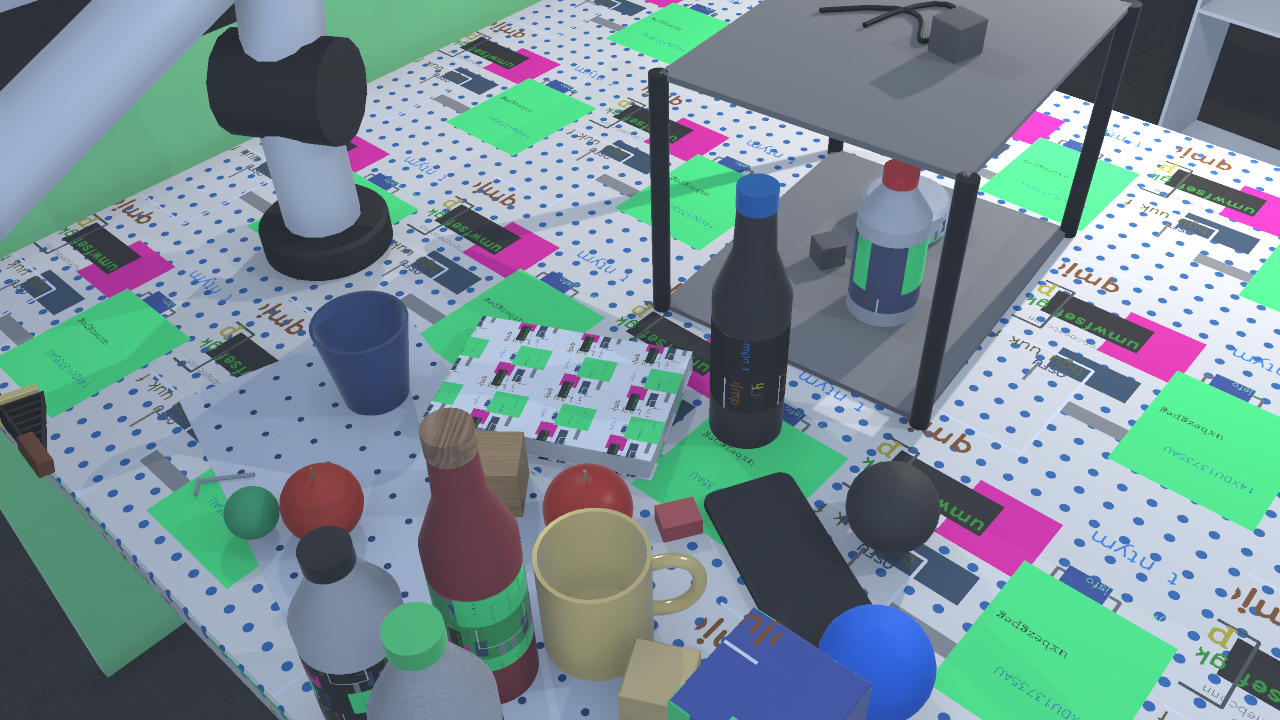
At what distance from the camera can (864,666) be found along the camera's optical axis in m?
0.682

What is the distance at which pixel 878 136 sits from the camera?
2.638 ft

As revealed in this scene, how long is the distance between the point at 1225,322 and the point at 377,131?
89.3cm

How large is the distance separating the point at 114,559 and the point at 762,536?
94.1 centimetres

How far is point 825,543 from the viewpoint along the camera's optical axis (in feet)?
2.704

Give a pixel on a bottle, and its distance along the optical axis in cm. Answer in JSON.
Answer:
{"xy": [340, 621], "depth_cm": 62.2}

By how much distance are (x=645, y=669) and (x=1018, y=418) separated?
0.401 m

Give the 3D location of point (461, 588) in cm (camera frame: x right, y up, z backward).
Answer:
(-10.4, -13.3, -65.6)

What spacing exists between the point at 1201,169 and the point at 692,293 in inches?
22.59

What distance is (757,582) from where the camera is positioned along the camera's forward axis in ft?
2.626

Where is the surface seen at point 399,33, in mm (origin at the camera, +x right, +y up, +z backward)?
(-291, 395, -1369)

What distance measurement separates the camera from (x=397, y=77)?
1.375 meters

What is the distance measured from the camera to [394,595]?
64.9cm

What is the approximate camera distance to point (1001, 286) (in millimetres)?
1042

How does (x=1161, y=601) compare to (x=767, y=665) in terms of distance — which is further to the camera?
(x=1161, y=601)

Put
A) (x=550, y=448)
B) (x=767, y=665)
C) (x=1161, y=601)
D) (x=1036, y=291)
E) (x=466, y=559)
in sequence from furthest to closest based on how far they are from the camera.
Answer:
1. (x=1036, y=291)
2. (x=550, y=448)
3. (x=1161, y=601)
4. (x=466, y=559)
5. (x=767, y=665)

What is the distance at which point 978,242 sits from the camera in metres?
1.092

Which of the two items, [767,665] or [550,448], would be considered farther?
[550,448]
